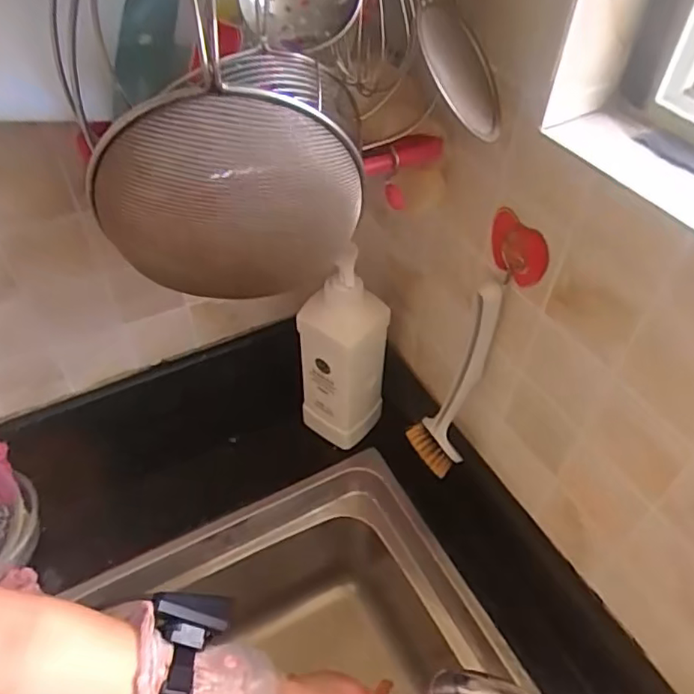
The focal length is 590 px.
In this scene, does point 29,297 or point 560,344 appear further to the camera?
point 29,297

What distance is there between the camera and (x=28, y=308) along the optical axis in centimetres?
59.7

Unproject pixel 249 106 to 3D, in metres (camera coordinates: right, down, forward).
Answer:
(-0.054, -0.134, 0.329)

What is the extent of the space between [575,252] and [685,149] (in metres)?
0.09

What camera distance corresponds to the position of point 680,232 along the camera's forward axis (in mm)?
336

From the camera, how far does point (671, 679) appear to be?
0.49m

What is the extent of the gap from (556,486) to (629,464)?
0.10 m

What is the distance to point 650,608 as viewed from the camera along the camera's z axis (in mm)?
488

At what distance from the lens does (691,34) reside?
36.8 centimetres

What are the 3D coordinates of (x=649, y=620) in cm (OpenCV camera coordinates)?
(25.2, 22.8, 49.4)

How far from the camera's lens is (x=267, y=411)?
0.77 meters

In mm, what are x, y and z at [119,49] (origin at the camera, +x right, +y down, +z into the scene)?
(-142, -187, 372)

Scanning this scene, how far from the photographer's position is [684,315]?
351mm

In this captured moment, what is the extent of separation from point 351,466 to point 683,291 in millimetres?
480

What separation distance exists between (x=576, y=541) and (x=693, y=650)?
0.12m

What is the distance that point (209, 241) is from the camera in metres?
0.38

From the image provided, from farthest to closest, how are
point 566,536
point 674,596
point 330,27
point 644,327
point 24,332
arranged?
point 24,332
point 566,536
point 674,596
point 644,327
point 330,27

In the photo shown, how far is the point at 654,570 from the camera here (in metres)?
0.46

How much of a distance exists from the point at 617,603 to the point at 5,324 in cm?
63.8

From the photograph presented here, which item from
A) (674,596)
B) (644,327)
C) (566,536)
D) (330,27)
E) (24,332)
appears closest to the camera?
(330,27)

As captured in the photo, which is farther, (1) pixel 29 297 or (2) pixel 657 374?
(1) pixel 29 297

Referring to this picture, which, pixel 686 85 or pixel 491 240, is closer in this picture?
pixel 686 85

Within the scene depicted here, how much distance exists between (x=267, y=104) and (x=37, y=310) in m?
0.40
